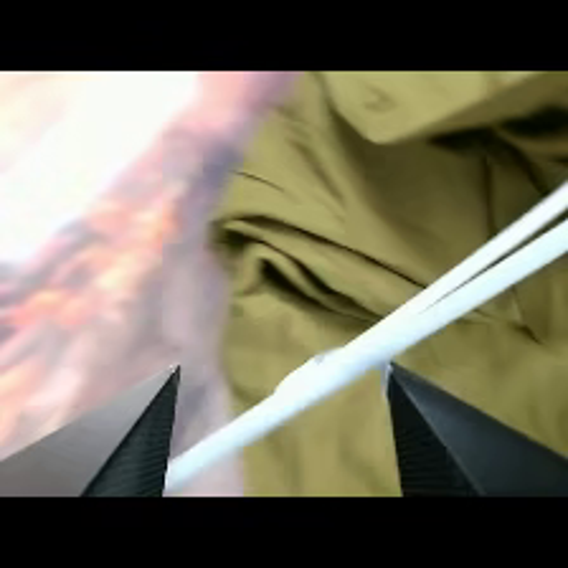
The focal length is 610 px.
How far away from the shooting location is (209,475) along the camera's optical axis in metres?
0.386

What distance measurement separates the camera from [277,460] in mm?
396

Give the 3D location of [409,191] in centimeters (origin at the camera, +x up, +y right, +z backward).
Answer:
(7.1, 10.0, -42.3)

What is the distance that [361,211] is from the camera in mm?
401

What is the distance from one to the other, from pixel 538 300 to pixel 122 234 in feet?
1.006

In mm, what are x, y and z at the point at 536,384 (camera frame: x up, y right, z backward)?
(-67, 202, -454)

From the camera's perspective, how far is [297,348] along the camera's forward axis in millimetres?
387

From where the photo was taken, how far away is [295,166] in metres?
0.411

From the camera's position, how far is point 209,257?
0.420 m

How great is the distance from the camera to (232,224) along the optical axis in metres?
0.392

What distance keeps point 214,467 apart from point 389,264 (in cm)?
17.2

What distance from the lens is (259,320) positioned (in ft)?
1.251

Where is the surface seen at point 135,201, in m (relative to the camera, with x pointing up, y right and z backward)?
(0.063, -0.088, -0.415)

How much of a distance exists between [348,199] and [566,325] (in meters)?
0.200

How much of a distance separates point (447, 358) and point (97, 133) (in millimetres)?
294

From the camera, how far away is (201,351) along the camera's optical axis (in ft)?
1.328

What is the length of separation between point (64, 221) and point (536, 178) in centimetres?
33.2

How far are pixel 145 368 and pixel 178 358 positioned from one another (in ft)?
0.073
